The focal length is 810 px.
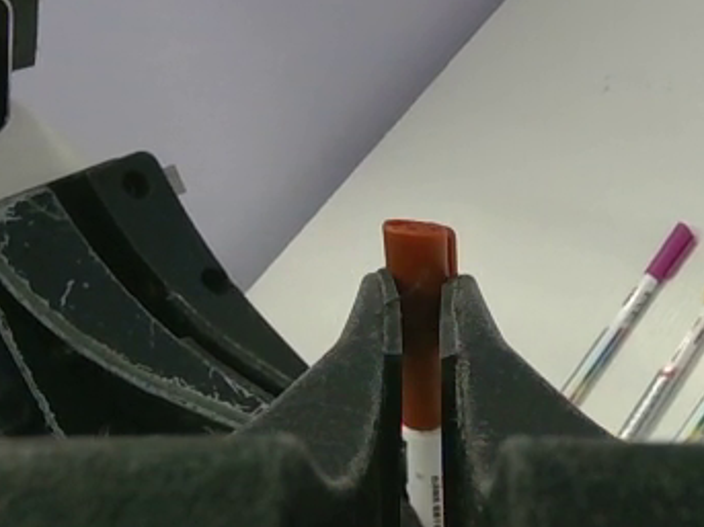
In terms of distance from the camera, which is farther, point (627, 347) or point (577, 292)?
point (577, 292)

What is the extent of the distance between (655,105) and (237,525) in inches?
24.15

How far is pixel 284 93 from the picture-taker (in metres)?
0.789

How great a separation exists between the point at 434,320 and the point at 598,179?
486mm

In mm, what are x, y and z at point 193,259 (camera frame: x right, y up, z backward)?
(-39, 1, -206)

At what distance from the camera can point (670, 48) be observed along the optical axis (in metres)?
0.617

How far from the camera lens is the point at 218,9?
28.93 inches

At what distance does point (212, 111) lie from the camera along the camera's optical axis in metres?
0.763

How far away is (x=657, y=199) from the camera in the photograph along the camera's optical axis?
0.528 metres

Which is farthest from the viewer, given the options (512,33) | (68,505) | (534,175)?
(512,33)

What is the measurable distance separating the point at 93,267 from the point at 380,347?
10.7cm

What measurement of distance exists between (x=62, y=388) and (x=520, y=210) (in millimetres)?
471

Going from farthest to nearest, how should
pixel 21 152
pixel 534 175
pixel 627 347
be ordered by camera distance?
pixel 534 175, pixel 627 347, pixel 21 152

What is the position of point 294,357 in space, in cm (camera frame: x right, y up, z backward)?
(-1.3, -2.2, -19.5)

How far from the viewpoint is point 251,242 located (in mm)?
822

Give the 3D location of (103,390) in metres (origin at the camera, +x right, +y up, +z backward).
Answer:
(-0.056, -0.029, -0.192)

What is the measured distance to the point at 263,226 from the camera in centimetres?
82.2

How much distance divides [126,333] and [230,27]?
609 mm

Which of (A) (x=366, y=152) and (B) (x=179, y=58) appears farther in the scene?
(A) (x=366, y=152)

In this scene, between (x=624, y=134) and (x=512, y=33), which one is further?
(x=512, y=33)

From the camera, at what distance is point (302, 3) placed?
771 millimetres

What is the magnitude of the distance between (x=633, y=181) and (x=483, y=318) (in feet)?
1.557

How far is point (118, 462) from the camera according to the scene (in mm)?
37
